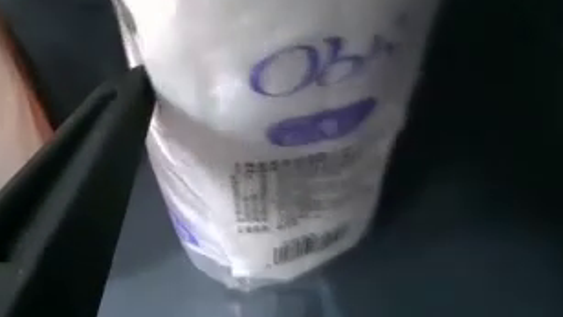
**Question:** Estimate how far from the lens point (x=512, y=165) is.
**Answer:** Roughly 0.24m.

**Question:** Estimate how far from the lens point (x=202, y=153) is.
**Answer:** Roughly 0.13m.

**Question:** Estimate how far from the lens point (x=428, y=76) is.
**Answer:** Roughly 0.26m.

